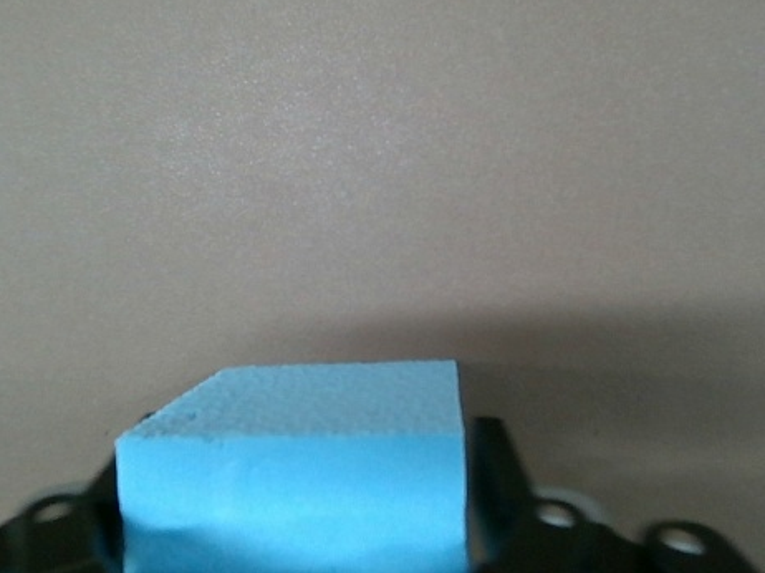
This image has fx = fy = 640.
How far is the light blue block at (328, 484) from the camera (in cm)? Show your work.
Physical size ≈ 5.6 cm
Endpoints: (117, 491), (463, 480)
Size in the image = sqrt((463 - 117)^2 + (491 - 480)^2) = 346 px
Depth = focal length * physical size / size in the image = 640 * 5.6 / 346 = 10.4 cm
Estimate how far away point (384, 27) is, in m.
0.171
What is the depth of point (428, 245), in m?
0.167
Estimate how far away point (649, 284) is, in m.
0.160
